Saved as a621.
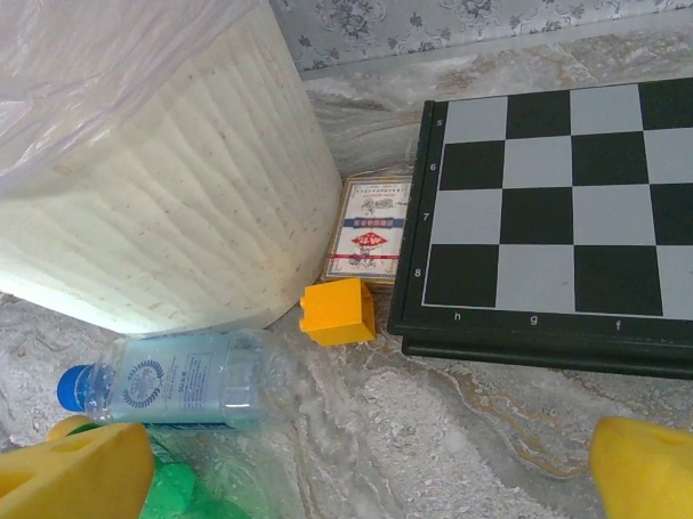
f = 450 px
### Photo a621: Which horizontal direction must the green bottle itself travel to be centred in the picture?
Right

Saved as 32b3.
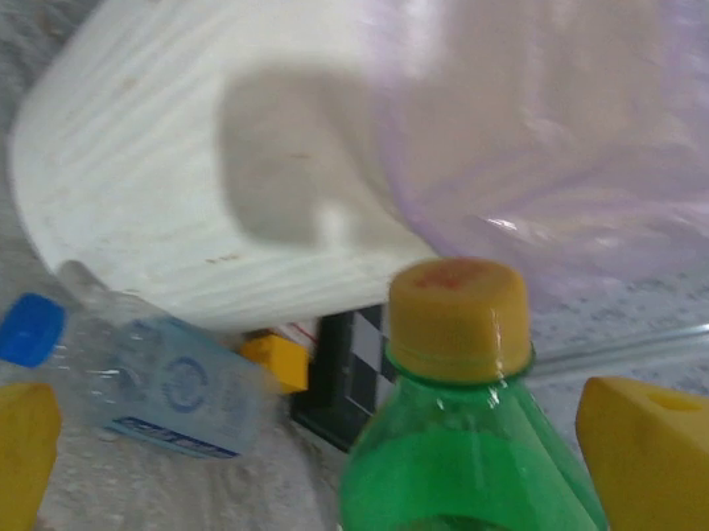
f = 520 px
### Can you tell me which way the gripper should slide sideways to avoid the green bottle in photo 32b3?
Left

